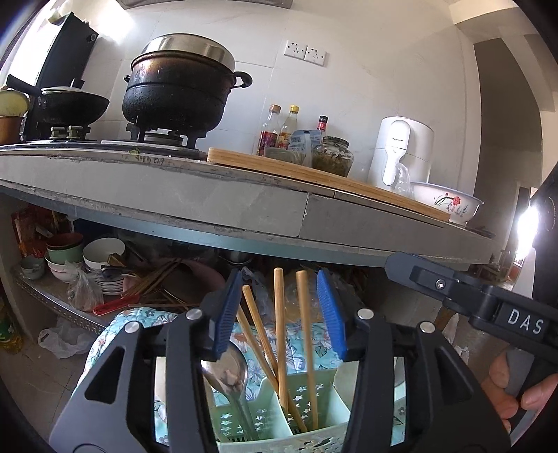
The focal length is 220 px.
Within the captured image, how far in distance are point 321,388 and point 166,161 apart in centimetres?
29.7

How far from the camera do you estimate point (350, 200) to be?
0.26 meters

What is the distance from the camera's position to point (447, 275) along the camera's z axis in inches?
3.42

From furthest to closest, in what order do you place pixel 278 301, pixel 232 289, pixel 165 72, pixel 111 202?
pixel 165 72
pixel 111 202
pixel 278 301
pixel 232 289

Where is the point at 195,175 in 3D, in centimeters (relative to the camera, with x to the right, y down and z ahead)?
(-9.6, -5.2, 22.6)

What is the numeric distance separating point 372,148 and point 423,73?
2.073ft

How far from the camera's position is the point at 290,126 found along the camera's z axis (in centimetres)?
70.7

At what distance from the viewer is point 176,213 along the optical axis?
231 millimetres

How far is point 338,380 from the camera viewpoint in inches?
6.34

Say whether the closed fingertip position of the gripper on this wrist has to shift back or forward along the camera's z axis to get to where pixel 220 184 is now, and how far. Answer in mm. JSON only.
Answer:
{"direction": "forward", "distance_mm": 103}

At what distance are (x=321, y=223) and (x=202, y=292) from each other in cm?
40.7

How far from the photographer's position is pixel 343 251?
0.28 m

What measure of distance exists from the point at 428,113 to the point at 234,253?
117.0cm

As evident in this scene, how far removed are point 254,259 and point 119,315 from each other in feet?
1.57

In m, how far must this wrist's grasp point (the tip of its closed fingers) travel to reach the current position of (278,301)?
0.03

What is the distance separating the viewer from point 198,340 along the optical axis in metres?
0.07

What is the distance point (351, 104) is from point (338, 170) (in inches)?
15.92

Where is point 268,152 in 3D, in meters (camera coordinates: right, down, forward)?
(-0.033, -0.194, 0.580)

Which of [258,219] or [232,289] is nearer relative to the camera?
[232,289]

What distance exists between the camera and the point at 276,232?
0.26 metres

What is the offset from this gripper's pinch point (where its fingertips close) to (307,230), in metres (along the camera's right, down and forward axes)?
(0.034, -0.024, 0.133)

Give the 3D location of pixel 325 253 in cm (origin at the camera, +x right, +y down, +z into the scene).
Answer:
(6.4, 4.4, 29.2)

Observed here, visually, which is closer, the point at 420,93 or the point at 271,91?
the point at 271,91

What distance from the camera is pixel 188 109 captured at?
0.38 metres

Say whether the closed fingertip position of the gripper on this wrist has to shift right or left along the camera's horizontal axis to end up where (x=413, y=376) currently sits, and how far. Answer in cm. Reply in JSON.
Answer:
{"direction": "right", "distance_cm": 5.2}

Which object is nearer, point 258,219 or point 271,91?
point 258,219

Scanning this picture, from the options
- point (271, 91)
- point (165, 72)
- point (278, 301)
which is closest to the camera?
point (278, 301)
